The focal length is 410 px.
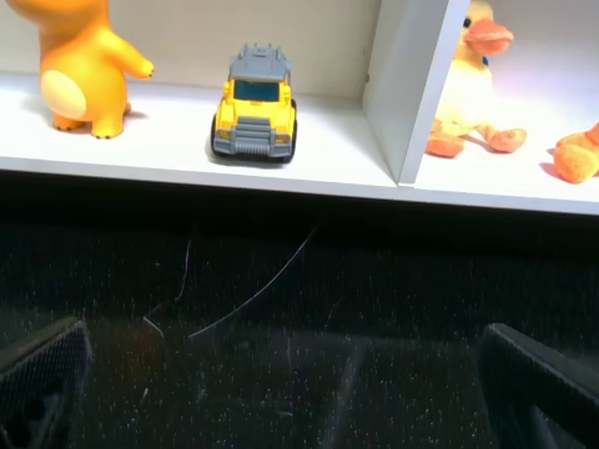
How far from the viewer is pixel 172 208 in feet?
1.321

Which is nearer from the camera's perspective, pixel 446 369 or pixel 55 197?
pixel 446 369

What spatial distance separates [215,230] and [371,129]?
174 mm

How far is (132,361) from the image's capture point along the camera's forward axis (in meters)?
0.256

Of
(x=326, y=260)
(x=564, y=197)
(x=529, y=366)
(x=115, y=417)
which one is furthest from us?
(x=326, y=260)

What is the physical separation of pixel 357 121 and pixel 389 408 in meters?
0.257

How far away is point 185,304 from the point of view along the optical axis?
0.989 feet

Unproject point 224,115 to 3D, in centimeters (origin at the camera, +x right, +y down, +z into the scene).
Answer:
(-5.3, -7.6, 27.8)

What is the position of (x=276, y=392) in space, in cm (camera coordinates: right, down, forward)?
(-1.5, 10.5, 25.3)

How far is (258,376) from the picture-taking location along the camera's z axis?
10.28 inches

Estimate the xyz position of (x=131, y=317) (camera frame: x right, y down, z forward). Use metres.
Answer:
(-0.123, 0.068, 0.285)

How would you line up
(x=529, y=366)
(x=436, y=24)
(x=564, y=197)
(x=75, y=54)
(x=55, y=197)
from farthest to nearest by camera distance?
1. (x=55, y=197)
2. (x=564, y=197)
3. (x=75, y=54)
4. (x=436, y=24)
5. (x=529, y=366)

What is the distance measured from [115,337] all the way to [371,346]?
0.591 ft

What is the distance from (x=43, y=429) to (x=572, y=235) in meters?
0.506

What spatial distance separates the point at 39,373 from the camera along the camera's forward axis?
0.253 feet

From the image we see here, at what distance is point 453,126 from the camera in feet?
1.150

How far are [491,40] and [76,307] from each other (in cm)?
37.8

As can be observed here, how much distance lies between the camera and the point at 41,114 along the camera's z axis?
34.2 centimetres

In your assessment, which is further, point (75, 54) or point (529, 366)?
point (75, 54)

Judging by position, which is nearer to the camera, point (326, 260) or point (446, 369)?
point (446, 369)

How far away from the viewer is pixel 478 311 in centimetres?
33.9

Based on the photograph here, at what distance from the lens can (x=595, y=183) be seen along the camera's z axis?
13.16 inches

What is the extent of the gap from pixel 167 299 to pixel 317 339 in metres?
0.117
